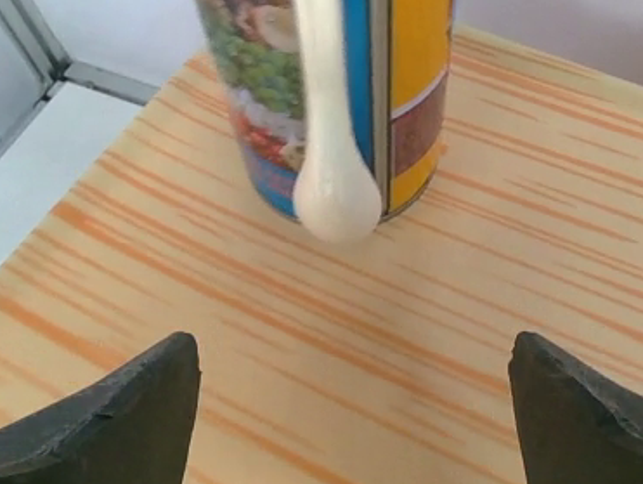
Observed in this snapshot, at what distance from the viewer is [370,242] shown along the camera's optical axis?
204mm

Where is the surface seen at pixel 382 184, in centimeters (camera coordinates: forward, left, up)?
(19.0, -1.7, 1.6)

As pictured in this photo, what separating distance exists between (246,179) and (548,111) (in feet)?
0.334

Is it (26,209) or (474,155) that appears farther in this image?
(26,209)

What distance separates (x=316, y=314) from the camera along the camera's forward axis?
0.193 metres

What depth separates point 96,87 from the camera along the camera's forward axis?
722 millimetres

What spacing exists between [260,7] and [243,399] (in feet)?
0.327

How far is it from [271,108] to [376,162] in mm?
32

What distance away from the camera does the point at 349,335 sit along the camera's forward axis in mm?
189

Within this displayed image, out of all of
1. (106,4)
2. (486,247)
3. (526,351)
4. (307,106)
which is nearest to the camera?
(526,351)

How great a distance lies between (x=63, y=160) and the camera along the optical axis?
66.9cm

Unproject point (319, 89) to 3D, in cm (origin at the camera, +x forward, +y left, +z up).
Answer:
(14.9, 0.0, 3.3)

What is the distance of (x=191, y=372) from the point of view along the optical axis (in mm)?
144

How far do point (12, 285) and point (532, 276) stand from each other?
154 millimetres

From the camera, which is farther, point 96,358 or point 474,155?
point 474,155

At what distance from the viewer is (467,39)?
0.240m

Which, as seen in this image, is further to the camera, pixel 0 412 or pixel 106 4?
pixel 106 4

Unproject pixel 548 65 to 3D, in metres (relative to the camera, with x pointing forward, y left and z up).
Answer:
(0.230, -0.078, 0.061)

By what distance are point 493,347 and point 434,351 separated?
0.016 meters

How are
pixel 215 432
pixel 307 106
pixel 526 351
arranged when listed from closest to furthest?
pixel 526 351 → pixel 307 106 → pixel 215 432

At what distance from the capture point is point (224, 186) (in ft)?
0.728

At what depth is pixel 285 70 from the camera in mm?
153

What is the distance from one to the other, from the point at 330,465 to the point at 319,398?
18 mm
